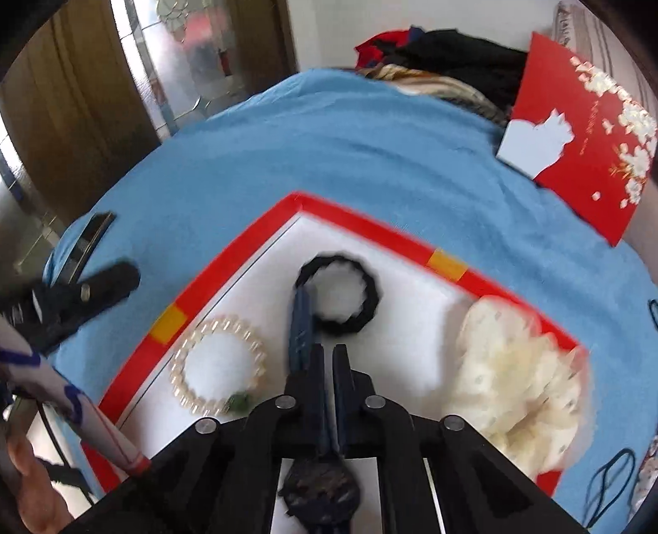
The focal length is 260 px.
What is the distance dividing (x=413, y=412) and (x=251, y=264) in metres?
0.15

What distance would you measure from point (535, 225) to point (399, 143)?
19.0cm

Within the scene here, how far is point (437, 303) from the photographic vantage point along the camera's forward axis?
157mm

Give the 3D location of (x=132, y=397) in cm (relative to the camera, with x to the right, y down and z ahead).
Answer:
(-13.8, 8.9, 12.1)

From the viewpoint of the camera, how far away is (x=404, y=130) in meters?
0.31

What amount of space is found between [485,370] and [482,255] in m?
0.11

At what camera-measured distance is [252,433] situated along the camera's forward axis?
0.188 feet

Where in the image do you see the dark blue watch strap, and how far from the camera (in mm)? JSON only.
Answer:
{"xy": [301, 326], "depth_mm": 131}

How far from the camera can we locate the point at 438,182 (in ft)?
0.77

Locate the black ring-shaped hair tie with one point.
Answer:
(370,288)

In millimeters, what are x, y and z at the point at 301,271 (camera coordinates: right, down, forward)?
(-18, 3, 169)

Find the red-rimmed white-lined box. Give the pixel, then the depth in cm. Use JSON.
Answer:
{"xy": [361, 221], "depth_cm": 17.8}

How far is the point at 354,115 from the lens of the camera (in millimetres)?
345

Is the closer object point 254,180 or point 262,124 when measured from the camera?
point 254,180

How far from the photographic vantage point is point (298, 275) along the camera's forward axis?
0.574 feet

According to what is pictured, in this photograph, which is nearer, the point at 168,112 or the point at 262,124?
the point at 262,124

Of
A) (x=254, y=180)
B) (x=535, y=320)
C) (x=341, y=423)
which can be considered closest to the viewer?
(x=341, y=423)

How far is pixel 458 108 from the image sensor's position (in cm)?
34.2

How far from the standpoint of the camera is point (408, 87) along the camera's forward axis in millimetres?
401

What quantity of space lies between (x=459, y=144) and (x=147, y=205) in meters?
0.43
